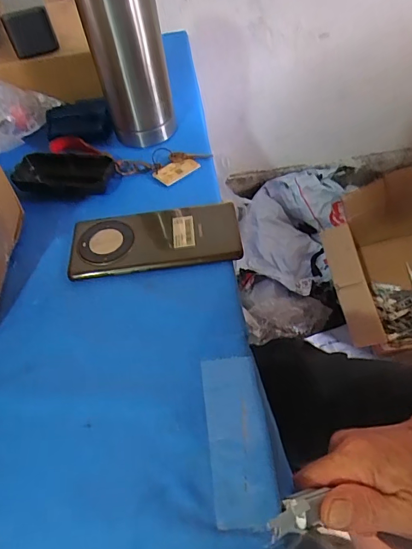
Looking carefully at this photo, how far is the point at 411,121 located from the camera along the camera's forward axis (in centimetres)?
91.1

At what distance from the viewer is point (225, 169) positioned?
927 mm

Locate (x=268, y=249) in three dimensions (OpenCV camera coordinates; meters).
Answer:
(0.147, -0.060, 0.962)

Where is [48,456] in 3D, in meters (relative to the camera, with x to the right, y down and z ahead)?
(-0.110, 0.127, 0.294)

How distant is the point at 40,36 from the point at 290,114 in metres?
0.531

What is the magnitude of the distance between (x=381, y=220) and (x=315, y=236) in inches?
6.47

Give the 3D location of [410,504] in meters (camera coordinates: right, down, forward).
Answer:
(0.131, 0.147, 0.268)

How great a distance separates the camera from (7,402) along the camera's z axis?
322 mm

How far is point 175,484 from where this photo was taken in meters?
0.273

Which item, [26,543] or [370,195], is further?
[370,195]

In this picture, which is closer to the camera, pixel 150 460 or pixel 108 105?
pixel 150 460

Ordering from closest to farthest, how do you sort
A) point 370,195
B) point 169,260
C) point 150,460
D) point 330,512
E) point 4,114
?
point 330,512, point 150,460, point 169,260, point 4,114, point 370,195

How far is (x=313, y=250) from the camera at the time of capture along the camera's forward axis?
977 millimetres

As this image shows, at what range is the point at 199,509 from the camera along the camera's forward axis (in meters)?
0.263

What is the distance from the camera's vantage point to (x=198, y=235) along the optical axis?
0.396m

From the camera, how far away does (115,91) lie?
1.536 ft

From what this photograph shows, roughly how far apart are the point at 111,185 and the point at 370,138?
2.332ft

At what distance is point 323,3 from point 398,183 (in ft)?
1.193

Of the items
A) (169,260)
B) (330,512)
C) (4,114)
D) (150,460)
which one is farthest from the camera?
(4,114)

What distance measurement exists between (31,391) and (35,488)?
0.233ft

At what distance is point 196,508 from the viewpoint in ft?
0.866

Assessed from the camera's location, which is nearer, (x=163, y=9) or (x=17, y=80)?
(x=17, y=80)

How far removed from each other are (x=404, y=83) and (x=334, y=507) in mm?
859
